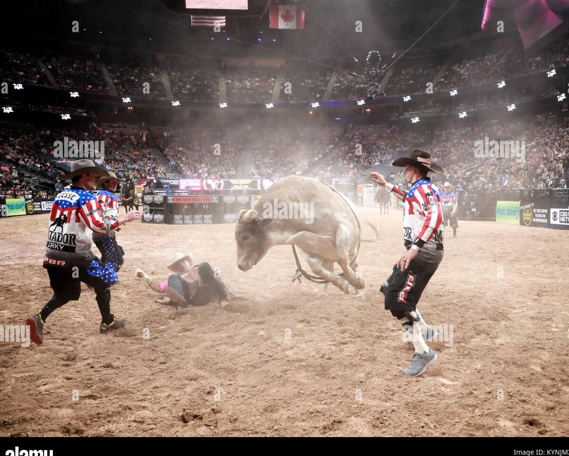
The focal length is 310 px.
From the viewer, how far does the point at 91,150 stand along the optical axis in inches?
1420

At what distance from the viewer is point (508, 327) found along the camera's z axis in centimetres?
436

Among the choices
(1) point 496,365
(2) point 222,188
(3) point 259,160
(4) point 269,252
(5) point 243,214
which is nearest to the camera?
(1) point 496,365

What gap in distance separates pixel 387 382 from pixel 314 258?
2.05m

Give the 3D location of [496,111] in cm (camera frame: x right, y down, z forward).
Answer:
(2240, -1221, 3284)

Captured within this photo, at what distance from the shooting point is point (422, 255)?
3.30m

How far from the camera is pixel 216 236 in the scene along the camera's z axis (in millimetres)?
12965

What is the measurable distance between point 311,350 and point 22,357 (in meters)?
3.37

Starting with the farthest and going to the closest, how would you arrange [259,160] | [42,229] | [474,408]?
[259,160], [42,229], [474,408]

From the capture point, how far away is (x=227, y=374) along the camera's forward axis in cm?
334

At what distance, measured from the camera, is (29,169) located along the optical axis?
27.8m

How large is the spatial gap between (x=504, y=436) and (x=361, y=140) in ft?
143

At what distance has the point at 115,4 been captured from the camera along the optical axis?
36.9 meters

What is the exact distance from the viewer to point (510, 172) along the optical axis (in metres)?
22.7

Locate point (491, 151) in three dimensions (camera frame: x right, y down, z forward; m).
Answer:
(18.99, -6.98, 28.47)

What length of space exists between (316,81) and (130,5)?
24311 mm

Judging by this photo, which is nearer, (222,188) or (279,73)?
(222,188)

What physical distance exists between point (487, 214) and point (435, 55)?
31077 mm

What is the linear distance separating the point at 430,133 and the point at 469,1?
45.8ft

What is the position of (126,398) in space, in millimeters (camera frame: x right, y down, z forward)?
(-1462, 1585, 2893)

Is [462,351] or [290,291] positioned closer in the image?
[462,351]

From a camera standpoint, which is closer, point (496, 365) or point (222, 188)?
point (496, 365)

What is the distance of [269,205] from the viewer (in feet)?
15.6
